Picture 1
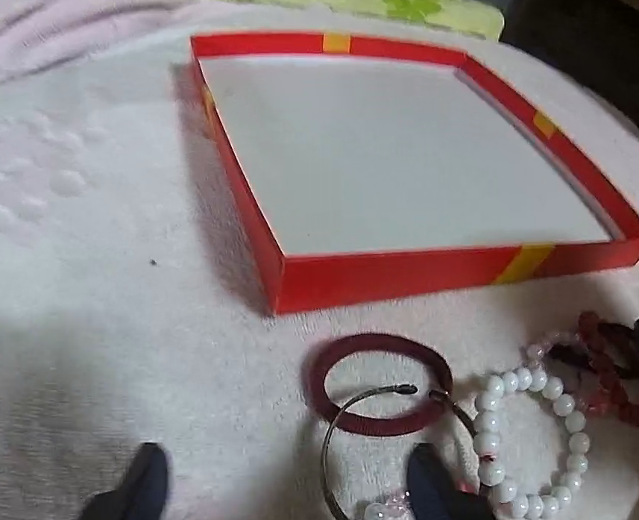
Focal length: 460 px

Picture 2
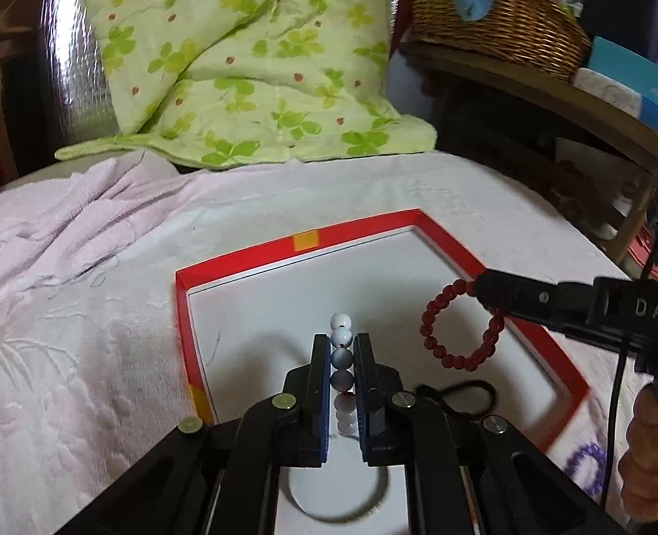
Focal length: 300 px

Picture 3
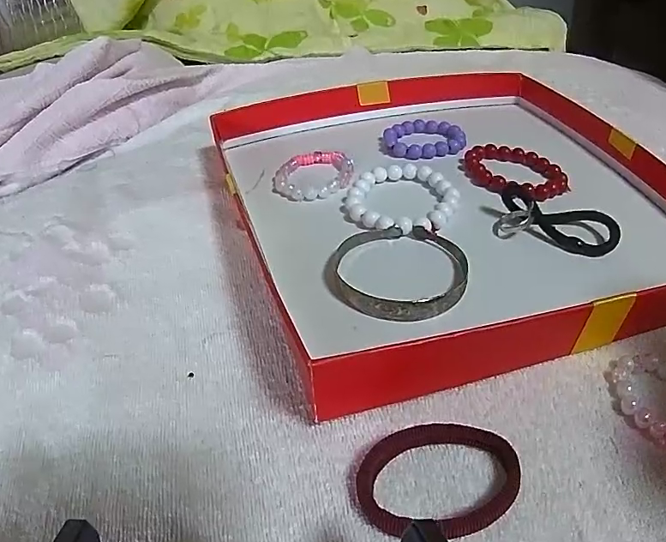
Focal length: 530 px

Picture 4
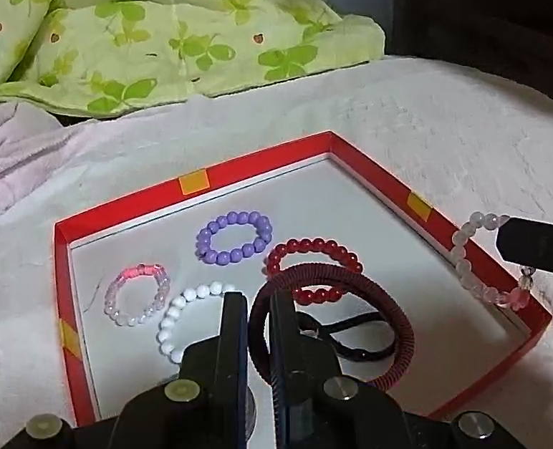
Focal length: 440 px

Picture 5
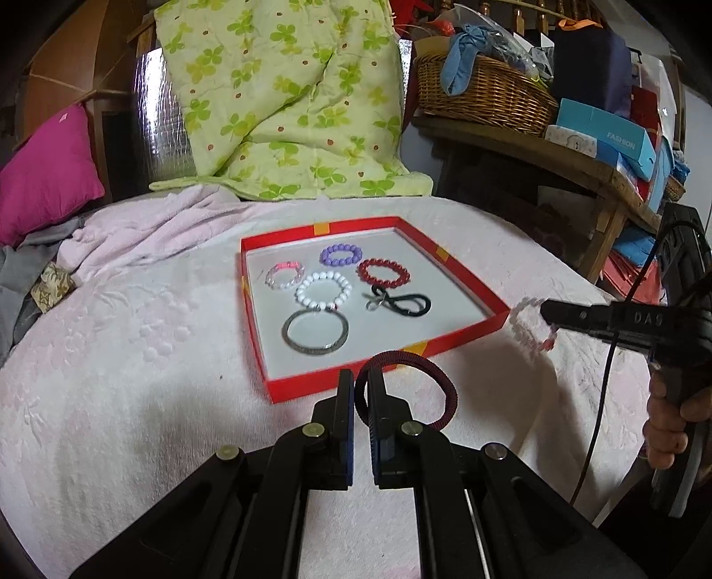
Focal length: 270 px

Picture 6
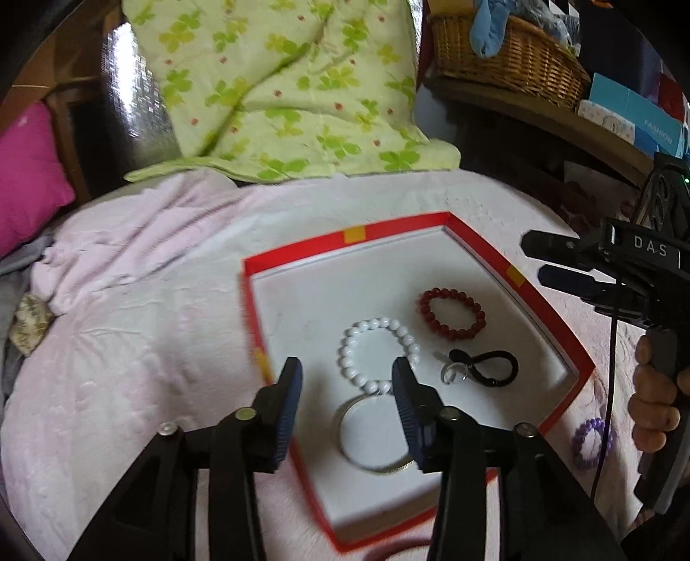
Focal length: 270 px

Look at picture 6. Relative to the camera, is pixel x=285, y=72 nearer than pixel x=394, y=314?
No.
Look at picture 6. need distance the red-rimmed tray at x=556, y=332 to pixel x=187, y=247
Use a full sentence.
Measured in 3D, the distance from the red-rimmed tray at x=556, y=332 to pixel x=187, y=247 is 488mm.
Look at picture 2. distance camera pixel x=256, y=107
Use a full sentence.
From where the picture was taken, pixel x=256, y=107 is about 559mm away.
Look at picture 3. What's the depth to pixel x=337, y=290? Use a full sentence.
Pixel x=337, y=290 is at a depth of 238mm.
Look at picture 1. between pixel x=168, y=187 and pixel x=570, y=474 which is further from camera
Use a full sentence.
Checking pixel x=168, y=187 against pixel x=570, y=474, the farther from the camera turns out to be pixel x=168, y=187.
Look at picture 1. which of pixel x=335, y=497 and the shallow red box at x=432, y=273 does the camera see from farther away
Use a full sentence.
In terms of distance to the camera, between pixel x=335, y=497 and the shallow red box at x=432, y=273 the larger belongs to the shallow red box at x=432, y=273.
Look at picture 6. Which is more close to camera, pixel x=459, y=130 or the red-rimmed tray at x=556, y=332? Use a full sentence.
Between pixel x=459, y=130 and the red-rimmed tray at x=556, y=332, the one more in the foreground is the red-rimmed tray at x=556, y=332.
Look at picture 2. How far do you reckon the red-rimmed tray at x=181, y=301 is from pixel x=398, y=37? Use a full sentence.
The distance separating the red-rimmed tray at x=181, y=301 and pixel x=398, y=37 is roughly 903mm.
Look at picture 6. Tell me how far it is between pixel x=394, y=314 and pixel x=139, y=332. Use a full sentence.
The distance of pixel x=394, y=314 from pixel x=139, y=332 is about 271mm.
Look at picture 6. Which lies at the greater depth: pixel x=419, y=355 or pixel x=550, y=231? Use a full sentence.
For pixel x=419, y=355 versus pixel x=550, y=231, the deeper object is pixel x=550, y=231.
